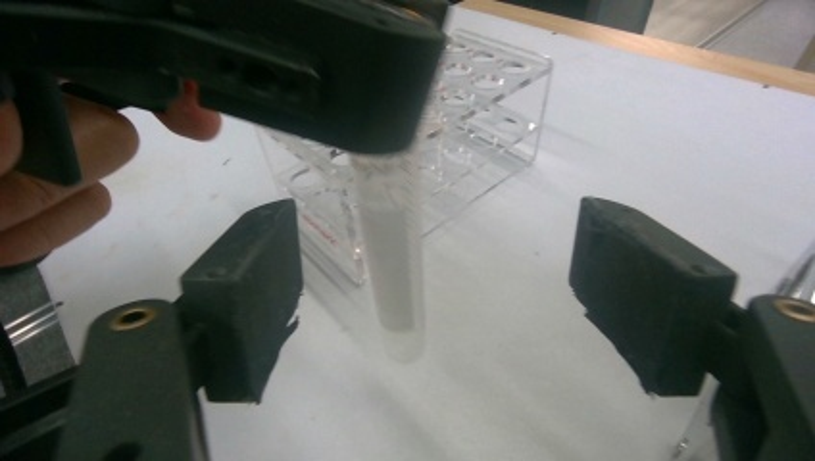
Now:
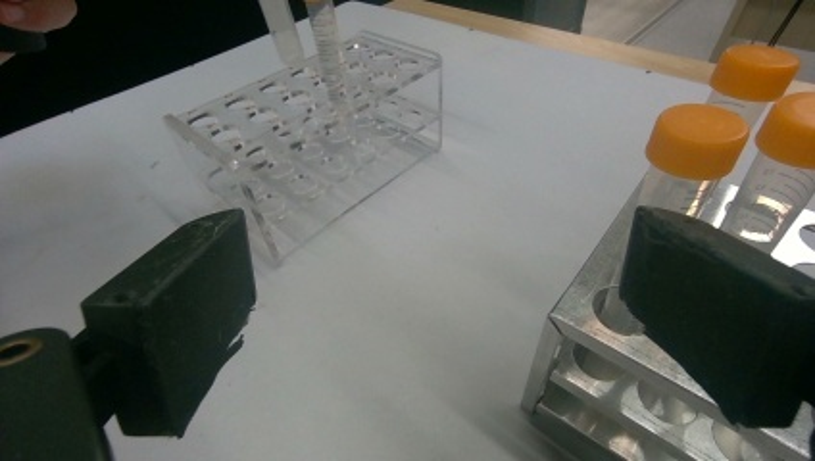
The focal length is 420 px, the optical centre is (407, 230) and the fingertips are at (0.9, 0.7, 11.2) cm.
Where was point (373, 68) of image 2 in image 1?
[475, 70]
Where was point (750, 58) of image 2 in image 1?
out of view
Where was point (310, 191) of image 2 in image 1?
[401, 203]
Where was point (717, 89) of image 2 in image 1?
out of view
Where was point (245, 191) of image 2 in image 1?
[330, 198]
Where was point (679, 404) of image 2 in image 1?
out of view
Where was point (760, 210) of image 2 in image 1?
out of view
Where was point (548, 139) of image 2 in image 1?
[655, 158]
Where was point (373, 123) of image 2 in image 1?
[465, 132]
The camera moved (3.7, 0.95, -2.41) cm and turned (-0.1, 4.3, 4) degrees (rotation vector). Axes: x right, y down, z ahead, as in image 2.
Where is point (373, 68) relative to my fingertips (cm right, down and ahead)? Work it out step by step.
In image 1: (475, 70)
Lens distortion: small
Corrected for the turn = (475, 70) rotated by (0.1, -4.3, -4) degrees = (432, 67)
Parallax in x = 432 − 373 = 59 px
Pixels from centre = 432 − 407 = 25 px
Depth = (focal length × move right − pixels from centre × move ahead) / parallax = (420 × 3.7 − 25 × (-2.41)) / 59 = (1554 − (-60.25)) / 59 = 1614.25 / 59 = 27.4 cm
Right of the camera = (x − centre x) × depth / focal length = (373 − 407) × 27.4 / 420 = -2.2 cm
Down from the camera = (y − centre y) × depth / focal length = (68 − 230) × 27.4 / 420 = -10.6 cm
From the fingertips = (right, down, depth) − fingertips = (-2.2, -10.6, 27.4) − (0.9, 0.7, 11.2) = (-3.1, -11.3, 16.2) cm
Between the fingers? no
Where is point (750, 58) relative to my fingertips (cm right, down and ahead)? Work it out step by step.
In image 1: out of view, so can't triangulate
Estimated depth ≈ 13.1 cm
Right of the camera = (x − centre x) × depth / focal length = (750 − 407) × 13.1 / 420 = 10.7 cm
Down from the camera = (y − centre y) × depth / focal length = (58 − 230) × 13.1 / 420 = -5.4 cm
From the fingertips = (right, down, depth) − fingertips = (10.7, -5.4, 13.1) − (0.9, 0.7, 11.2) = (9.8, -6.1, 1.9) cm
Between the fingers? no
